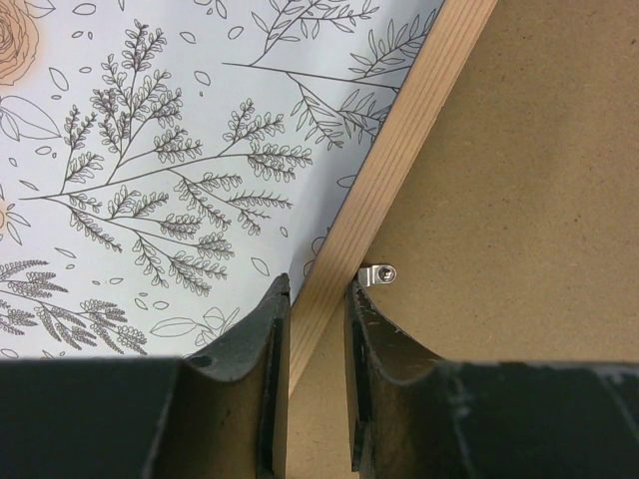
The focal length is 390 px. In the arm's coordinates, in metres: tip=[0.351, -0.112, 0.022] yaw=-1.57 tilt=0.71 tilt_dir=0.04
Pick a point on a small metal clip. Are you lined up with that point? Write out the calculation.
Small metal clip: at (377, 273)
Spot straight below the gripper: (320, 292)
Gap right in the picture ≈ 0.023 m
Gap up in the picture ≈ 0.005 m
Picture right, in the arm's axes = (cos(yaw), sin(yaw)) = (cos(-1.57), sin(-1.57)) = (0.001, -1.000)
Picture up, in the arm's axes = (-sin(yaw), cos(yaw)) = (1.000, 0.001)
Move = gap right × picture right + gap up × picture up = 0.023 × (0.001, -1.000) + 0.005 × (1.000, 0.001) = (0.005, -0.023) m
New position = tip + move = (0.351, -0.112) + (0.005, -0.023) = (0.356, -0.135) m
Length of the move = √(0.005² + (-0.023)²) = 0.024 m
Lined up (within 0.02 m)? 0.024 ≥ 0.02, so no
